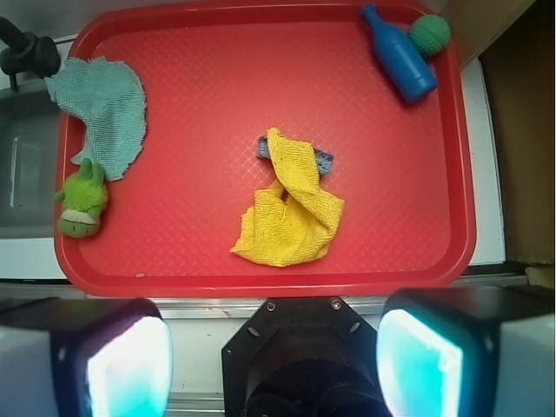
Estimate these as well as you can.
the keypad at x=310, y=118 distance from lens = Not in frame.
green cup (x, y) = No green cup in view.
